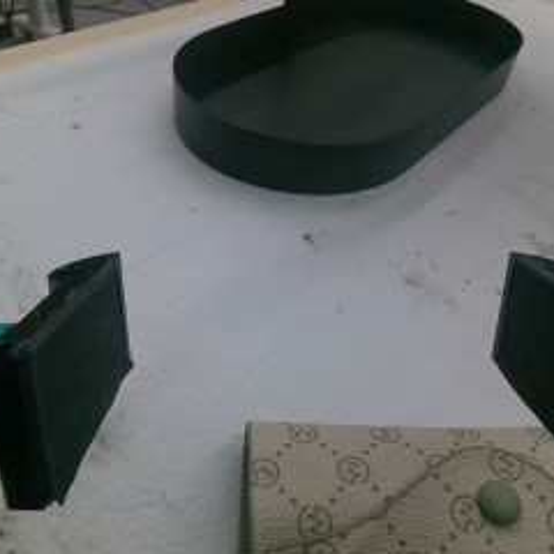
* **the pale snap button grip opening:** 1 centimeter
* **estimated depth of the pouch:** 13 centimeters
